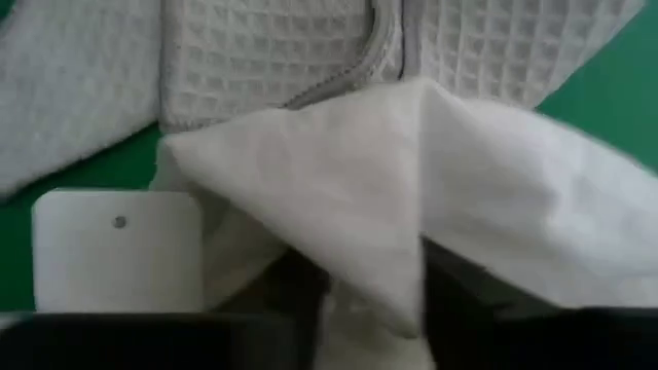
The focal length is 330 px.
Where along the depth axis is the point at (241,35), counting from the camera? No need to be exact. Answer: around 11cm
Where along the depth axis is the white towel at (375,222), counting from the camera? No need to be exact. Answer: around 8cm
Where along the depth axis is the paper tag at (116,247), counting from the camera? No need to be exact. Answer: around 8cm
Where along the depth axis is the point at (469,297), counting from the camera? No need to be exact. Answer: around 6cm
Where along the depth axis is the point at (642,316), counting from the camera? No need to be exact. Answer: around 4cm
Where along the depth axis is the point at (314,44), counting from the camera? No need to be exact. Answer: around 12cm
